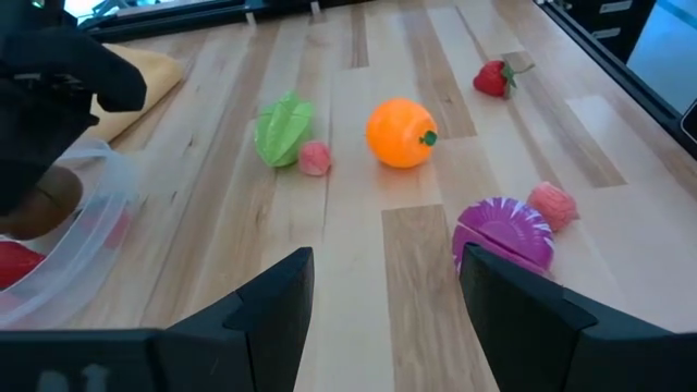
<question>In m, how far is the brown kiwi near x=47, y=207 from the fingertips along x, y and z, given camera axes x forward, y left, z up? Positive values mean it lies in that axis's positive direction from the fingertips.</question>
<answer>(0.161, 0.247, 0.013)</answer>
